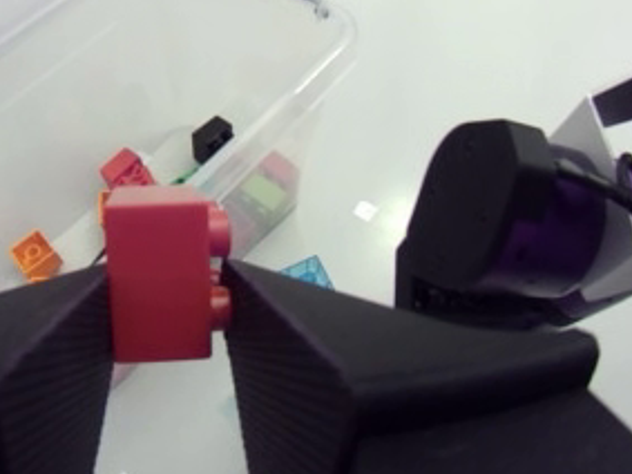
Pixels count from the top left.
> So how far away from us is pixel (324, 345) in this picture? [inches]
2.3 in.
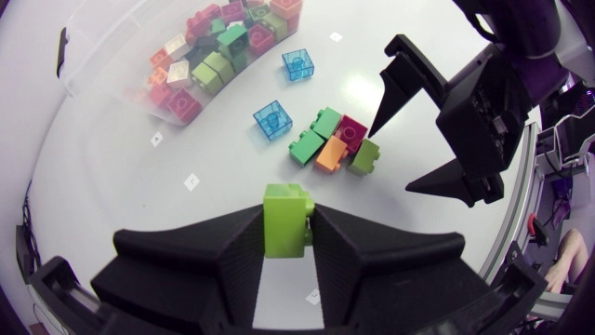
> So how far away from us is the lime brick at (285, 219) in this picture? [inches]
3.8 in.
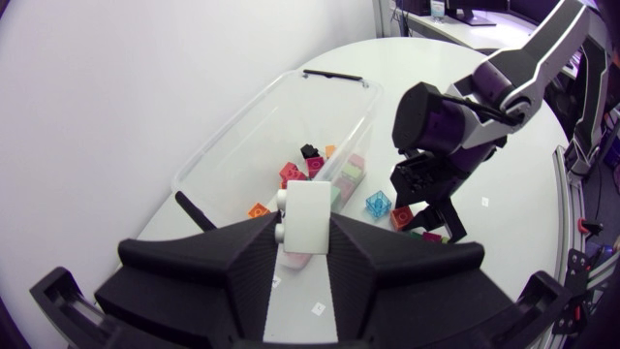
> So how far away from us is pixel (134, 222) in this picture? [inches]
17.2 in.
